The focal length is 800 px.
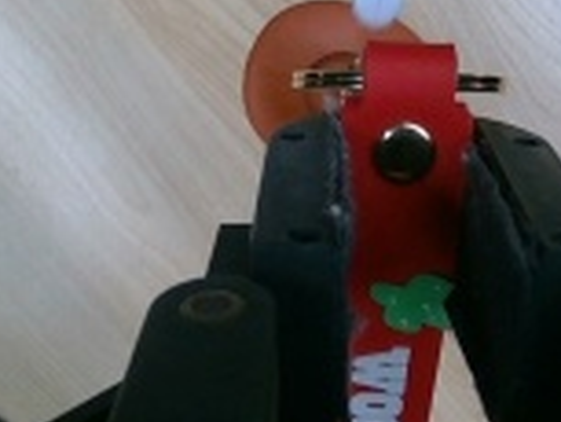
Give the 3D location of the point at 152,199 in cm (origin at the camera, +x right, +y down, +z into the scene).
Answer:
(-5.3, -0.5, 33.8)

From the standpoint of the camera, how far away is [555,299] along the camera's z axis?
0.074 meters

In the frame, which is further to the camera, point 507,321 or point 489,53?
point 489,53

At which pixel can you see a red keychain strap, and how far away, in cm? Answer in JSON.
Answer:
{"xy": [401, 269], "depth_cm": 9.8}

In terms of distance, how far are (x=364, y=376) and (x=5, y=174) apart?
26.0 cm

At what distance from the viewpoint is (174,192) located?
0.337 meters

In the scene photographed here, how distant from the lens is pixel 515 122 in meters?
0.334

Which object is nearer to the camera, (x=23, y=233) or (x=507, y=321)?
(x=507, y=321)

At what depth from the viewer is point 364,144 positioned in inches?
3.62

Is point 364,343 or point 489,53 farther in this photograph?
point 489,53

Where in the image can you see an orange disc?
[295, 78]

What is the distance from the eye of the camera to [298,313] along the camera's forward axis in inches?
3.15

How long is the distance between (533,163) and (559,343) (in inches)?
0.85

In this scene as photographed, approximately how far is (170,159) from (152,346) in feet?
0.880

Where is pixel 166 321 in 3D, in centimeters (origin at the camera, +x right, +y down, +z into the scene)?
(-1.0, 1.0, 7.3)

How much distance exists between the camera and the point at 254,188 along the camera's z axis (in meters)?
0.337

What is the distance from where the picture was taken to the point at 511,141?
9.3 centimetres

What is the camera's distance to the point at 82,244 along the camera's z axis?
34.3cm

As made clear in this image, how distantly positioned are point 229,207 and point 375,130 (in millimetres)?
250
